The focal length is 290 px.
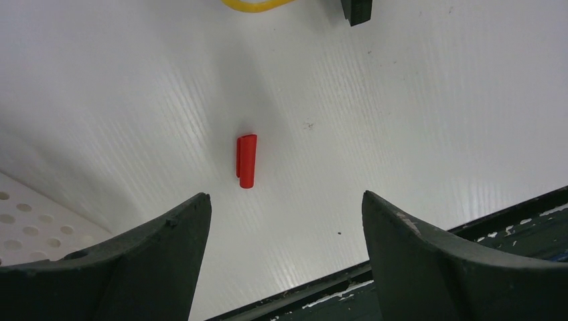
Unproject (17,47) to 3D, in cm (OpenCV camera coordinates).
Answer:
(-17.0, -7.2, 18.0)

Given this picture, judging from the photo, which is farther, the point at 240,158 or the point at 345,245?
the point at 345,245

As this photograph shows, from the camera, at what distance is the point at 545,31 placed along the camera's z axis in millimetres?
214

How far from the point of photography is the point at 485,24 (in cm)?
20.7

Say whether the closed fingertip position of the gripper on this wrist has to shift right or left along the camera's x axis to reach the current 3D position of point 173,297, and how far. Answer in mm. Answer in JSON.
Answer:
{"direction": "left", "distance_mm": 37}

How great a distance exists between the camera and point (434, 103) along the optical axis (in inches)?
8.81

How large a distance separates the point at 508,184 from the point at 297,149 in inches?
7.75

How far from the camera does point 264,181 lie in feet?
0.76

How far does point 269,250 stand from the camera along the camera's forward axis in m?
0.25

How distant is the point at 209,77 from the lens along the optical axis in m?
0.20

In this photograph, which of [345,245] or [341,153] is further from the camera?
[345,245]

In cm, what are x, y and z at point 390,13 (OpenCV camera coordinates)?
(7.0, -10.2, 19.7)

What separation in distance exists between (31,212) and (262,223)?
16.0 centimetres

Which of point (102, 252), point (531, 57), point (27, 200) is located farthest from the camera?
point (531, 57)

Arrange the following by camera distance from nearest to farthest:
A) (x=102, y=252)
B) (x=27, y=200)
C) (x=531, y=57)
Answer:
(x=102, y=252), (x=27, y=200), (x=531, y=57)

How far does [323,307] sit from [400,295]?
0.21 meters

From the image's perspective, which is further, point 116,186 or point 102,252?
point 116,186

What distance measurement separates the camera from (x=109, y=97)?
0.20 metres

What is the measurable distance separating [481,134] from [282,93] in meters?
0.17

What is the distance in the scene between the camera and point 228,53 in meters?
0.20

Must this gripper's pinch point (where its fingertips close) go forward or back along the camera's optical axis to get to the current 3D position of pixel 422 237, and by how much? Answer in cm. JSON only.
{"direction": "back", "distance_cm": 6.3}

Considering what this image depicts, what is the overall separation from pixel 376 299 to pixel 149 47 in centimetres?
29.5

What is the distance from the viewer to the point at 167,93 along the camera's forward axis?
0.20 metres

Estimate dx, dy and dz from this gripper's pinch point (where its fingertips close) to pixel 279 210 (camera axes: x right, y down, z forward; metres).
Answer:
(-0.006, 0.022, 0.092)

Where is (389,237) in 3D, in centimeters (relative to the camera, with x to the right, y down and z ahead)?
(3.7, 2.8, 10.4)

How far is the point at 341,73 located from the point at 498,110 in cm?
13.6

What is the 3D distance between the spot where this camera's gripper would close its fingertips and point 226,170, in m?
0.09
